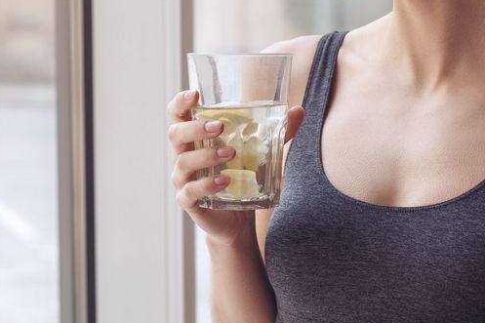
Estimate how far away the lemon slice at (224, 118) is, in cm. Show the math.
Opposite edges: (193, 117), (251, 117)
True span ≈ 5.8 cm
Apparent span = 251 - 193 = 58 px
Focal length ≈ 1070 px
Depth = focal length · true span / apparent span = 1070 · 5.8 / 58 = 107.0 cm
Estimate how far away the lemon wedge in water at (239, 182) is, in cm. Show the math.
Opposite edges: (218, 193), (260, 193)
True span ≈ 4.3 cm
Apparent span = 260 - 218 = 42 px
Depth = focal length · true span / apparent span = 1070 · 4.3 / 42 = 109.5 cm
